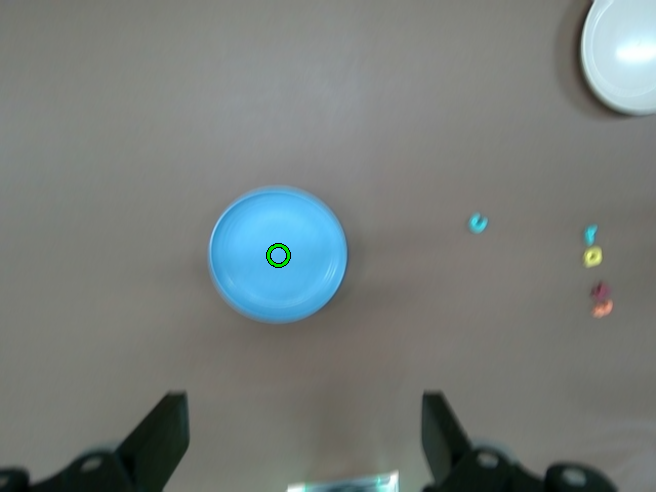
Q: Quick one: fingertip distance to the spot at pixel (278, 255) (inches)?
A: about 17.4 inches
